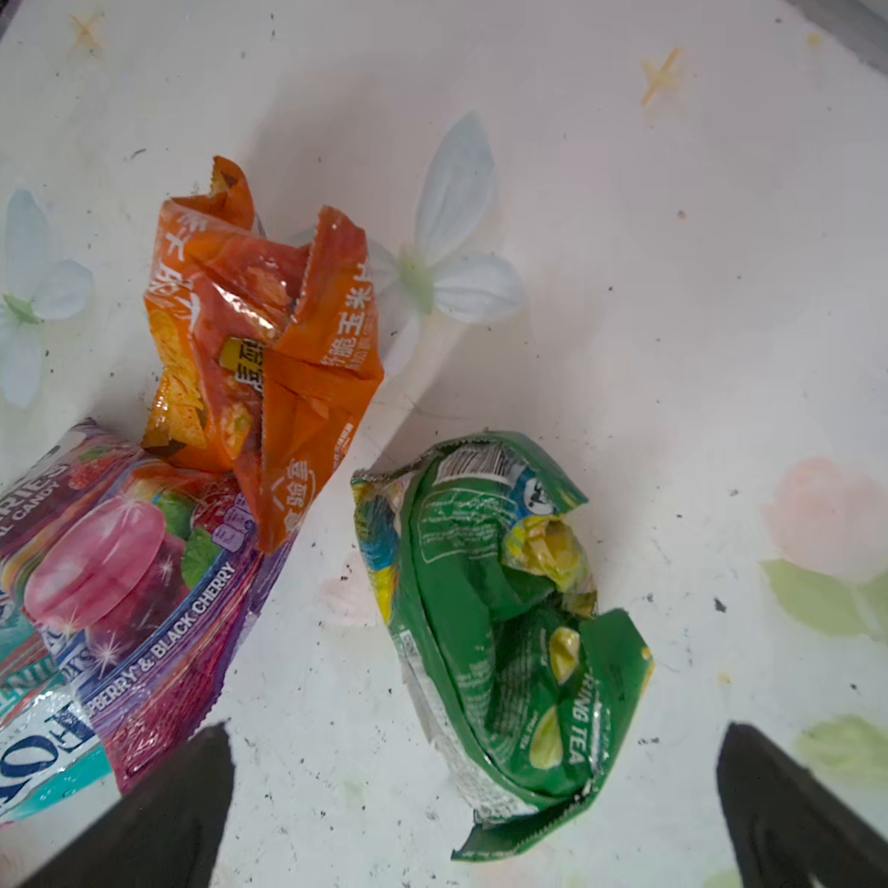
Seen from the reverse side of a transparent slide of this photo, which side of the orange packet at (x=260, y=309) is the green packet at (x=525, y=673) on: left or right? left
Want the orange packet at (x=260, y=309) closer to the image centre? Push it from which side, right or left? left
